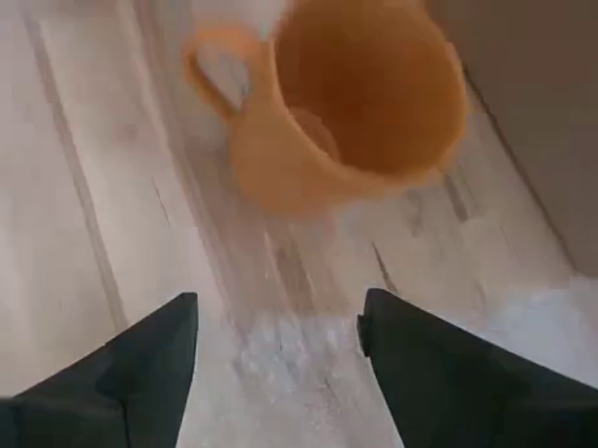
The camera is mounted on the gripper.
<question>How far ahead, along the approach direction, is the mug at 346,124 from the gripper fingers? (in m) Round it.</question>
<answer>Approx. 0.15 m</answer>
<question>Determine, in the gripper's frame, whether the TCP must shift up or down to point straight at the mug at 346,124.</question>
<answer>Up</answer>
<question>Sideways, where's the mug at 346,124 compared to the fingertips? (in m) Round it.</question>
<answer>Right 0.05 m</answer>
